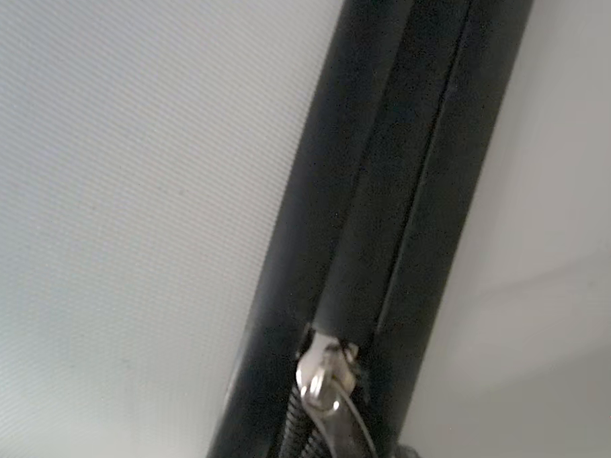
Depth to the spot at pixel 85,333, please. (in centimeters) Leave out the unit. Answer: 9.7
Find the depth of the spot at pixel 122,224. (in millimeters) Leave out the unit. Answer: 93
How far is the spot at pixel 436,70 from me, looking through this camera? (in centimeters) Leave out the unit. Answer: 8.6
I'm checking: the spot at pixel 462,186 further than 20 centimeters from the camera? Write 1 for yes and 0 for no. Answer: 0
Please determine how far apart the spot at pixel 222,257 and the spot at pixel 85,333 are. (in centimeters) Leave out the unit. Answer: 3.1
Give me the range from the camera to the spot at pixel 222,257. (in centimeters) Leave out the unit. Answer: 9.4
